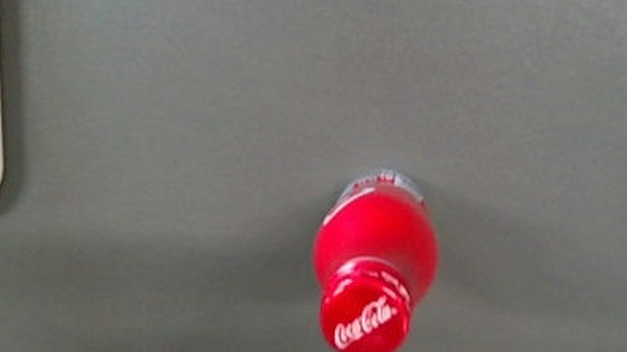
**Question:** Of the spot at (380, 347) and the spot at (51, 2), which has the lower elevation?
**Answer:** The spot at (51, 2)

